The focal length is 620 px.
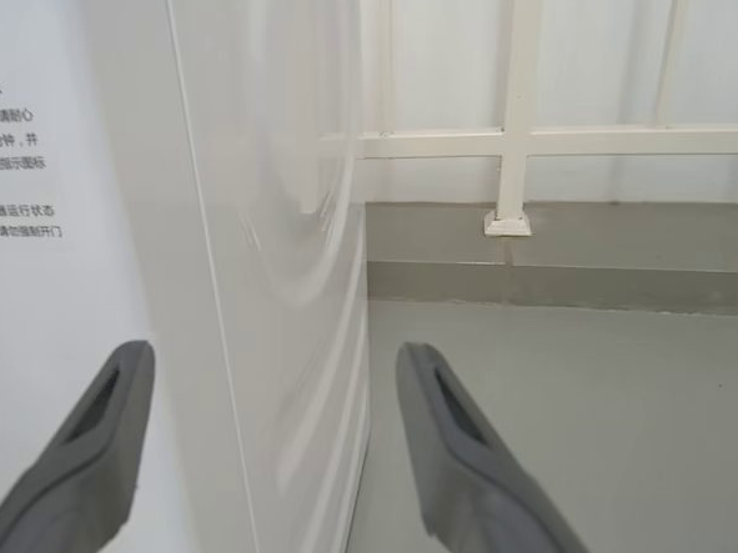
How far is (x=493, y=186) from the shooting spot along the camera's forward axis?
49.18 inches

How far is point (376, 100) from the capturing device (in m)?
1.209

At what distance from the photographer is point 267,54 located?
0.291 m

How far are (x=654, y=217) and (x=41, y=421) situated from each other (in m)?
1.198

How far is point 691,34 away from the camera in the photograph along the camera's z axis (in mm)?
1130

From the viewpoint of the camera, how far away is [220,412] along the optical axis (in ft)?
0.802

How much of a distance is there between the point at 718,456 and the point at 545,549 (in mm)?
817

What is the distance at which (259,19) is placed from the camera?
277mm

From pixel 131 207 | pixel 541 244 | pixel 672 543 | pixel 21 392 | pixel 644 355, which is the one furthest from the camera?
pixel 541 244

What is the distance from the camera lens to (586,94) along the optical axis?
1189 mm

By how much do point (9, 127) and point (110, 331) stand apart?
66 mm

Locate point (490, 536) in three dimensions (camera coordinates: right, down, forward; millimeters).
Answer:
(14, 31, 74)

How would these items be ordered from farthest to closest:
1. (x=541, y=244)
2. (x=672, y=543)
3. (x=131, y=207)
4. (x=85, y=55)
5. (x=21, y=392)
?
(x=541, y=244), (x=672, y=543), (x=21, y=392), (x=131, y=207), (x=85, y=55)

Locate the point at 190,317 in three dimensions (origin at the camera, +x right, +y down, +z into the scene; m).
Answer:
(-0.064, 0.015, 0.211)

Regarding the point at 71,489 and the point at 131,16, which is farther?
the point at 131,16

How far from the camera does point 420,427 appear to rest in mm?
95

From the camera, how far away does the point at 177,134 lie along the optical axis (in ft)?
0.646

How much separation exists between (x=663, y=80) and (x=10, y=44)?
3.665ft

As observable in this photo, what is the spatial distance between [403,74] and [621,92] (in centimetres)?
37.8

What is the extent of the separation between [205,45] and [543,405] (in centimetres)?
74.9

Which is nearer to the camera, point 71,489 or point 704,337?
point 71,489

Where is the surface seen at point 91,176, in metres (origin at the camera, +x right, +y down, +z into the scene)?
(-0.076, -0.028, 0.159)

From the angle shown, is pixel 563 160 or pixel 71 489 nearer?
pixel 71 489
